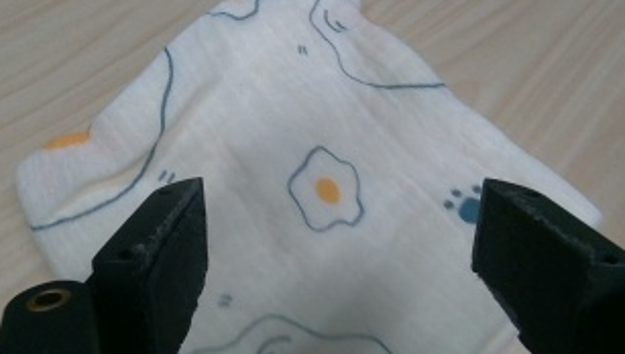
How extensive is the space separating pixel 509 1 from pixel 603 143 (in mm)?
87

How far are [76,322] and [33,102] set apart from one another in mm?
152

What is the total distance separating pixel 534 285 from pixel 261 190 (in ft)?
0.339

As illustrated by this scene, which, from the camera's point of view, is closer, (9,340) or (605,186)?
(9,340)

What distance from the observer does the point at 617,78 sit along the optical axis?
0.198 meters

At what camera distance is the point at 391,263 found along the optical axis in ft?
0.500

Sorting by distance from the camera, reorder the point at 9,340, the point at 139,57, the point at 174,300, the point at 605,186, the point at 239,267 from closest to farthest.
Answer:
the point at 9,340 → the point at 174,300 → the point at 239,267 → the point at 605,186 → the point at 139,57

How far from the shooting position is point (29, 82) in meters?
0.182

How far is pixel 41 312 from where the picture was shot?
62mm

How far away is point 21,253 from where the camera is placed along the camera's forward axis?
0.483 ft

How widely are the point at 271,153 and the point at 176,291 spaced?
9.7 cm

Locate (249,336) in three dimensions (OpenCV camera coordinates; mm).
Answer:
(-20, 50, 138)

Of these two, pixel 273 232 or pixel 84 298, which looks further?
pixel 273 232

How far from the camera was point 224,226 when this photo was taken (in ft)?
0.513

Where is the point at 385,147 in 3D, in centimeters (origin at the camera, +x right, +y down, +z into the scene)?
(2.8, -1.1, 17.2)

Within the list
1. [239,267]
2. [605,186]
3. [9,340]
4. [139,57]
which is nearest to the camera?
[9,340]

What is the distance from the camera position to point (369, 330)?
14.1 cm

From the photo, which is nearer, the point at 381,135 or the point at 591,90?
the point at 381,135

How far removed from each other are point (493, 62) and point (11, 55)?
21.3 cm

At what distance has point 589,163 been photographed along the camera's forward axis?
17.5 cm

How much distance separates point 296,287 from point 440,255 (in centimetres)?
5.1

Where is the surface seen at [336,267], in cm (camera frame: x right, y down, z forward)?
(0.8, 3.1, 15.1)

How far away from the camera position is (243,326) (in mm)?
140
